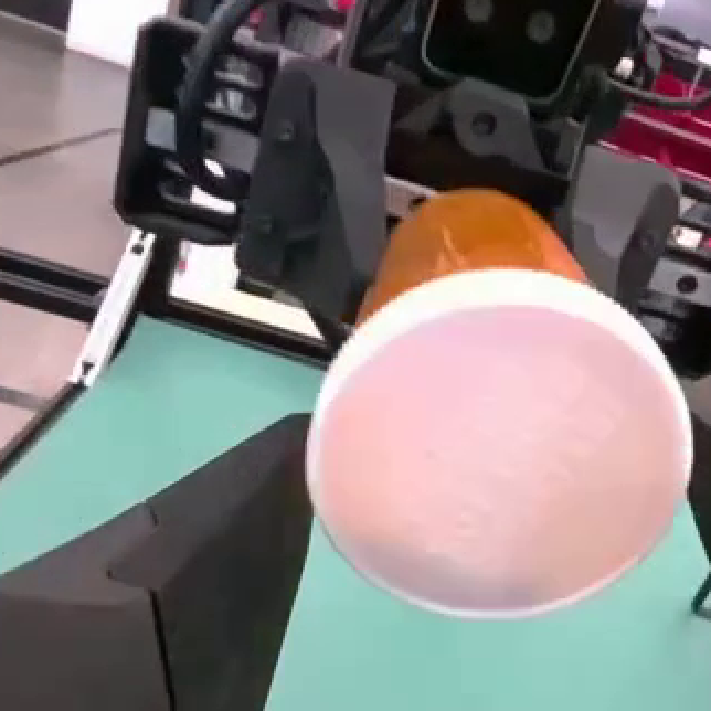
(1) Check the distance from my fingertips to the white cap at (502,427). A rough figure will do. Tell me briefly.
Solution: Around 1 inch, I'd say.
